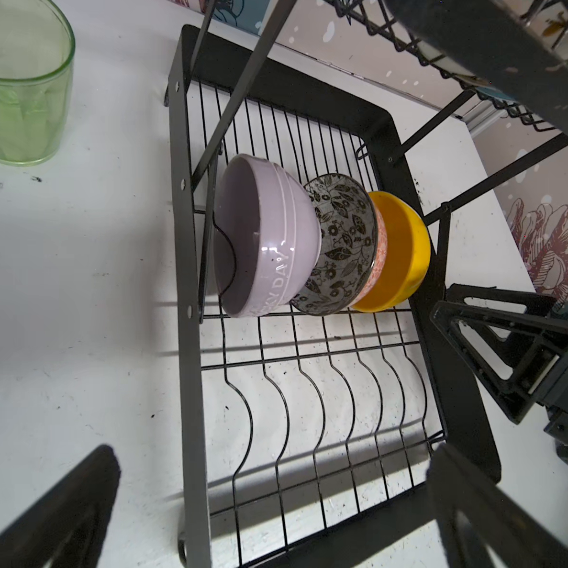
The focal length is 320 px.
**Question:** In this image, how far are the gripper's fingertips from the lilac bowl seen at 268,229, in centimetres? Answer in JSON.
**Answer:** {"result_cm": 12.7}

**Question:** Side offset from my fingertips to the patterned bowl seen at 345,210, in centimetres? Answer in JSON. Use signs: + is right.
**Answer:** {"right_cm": 7.5}

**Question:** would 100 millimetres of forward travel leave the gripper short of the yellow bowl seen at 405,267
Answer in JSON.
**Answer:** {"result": true}

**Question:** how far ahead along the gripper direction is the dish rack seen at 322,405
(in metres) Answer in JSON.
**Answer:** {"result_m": 0.152}

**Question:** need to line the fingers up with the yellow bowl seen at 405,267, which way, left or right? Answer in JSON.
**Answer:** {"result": "right"}

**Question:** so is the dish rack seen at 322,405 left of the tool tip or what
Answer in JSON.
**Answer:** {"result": false}

